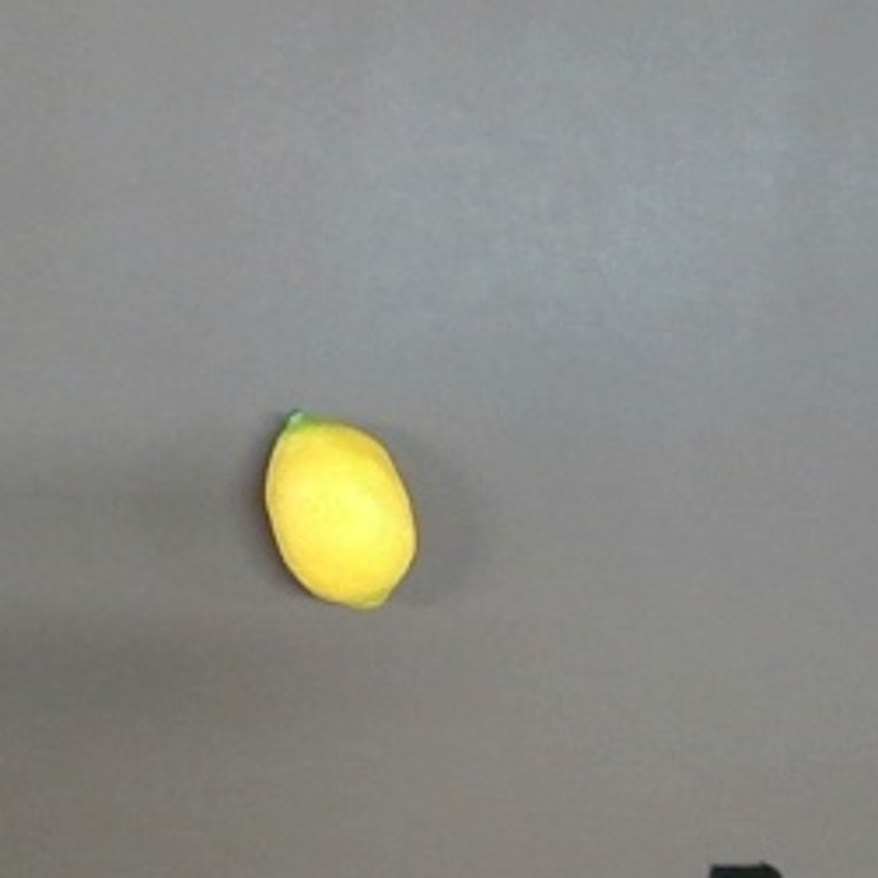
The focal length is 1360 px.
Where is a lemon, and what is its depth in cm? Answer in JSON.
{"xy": [337, 501], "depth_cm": 57.6}
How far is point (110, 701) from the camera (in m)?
0.628
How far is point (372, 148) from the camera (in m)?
0.618
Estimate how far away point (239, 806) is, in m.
0.634
